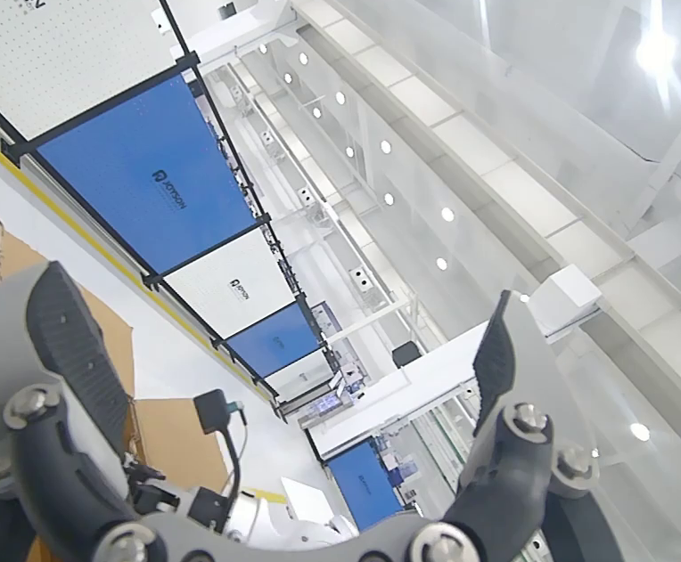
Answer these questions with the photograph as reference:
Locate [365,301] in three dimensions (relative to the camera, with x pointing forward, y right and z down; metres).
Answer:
(7.435, 0.420, 0.350)

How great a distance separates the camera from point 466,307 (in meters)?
7.27

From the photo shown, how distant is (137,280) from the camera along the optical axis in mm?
3339

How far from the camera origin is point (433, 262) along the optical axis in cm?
763.0

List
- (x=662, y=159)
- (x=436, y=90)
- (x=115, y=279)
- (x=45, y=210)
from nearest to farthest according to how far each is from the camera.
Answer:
(x=45, y=210) → (x=115, y=279) → (x=662, y=159) → (x=436, y=90)

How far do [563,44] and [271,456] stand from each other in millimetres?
5388

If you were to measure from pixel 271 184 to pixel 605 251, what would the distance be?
4.97 meters

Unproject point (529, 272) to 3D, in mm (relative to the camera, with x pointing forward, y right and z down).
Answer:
(6014, 2507, -109)

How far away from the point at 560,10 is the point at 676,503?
571.8 centimetres

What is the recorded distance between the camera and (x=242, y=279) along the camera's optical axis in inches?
158.99

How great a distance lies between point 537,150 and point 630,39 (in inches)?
64.57

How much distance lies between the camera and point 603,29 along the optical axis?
4.24 m

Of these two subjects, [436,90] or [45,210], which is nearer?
[45,210]

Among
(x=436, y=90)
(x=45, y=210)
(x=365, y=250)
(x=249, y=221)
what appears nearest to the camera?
(x=45, y=210)

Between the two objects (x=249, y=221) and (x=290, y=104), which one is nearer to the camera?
(x=249, y=221)

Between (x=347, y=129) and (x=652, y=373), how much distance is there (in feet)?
18.62

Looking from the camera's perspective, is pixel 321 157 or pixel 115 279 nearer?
pixel 115 279

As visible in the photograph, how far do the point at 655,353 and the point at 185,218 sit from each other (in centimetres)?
484.2

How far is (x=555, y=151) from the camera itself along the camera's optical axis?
5454 millimetres

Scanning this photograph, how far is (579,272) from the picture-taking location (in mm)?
4913

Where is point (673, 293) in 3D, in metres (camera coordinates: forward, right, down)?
(4.823, 3.536, 0.135)

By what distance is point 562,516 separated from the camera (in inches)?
3.22

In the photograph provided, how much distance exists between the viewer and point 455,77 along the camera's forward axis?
5.97 m
